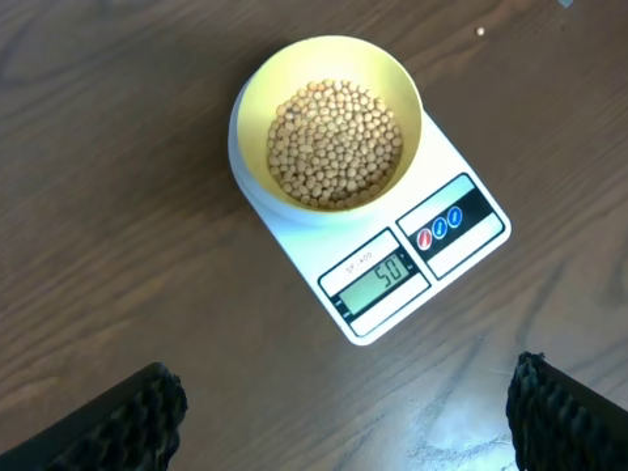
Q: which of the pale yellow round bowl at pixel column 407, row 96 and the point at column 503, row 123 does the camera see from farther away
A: The point at column 503, row 123
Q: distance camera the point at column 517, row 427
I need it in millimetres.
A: 90 mm
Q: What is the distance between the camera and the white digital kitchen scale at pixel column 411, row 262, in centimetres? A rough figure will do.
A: 31 cm
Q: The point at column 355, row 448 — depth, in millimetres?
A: 313 mm
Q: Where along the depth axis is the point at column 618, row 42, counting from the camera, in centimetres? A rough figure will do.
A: 35 cm
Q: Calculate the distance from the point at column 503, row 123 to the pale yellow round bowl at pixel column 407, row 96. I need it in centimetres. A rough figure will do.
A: 12 cm
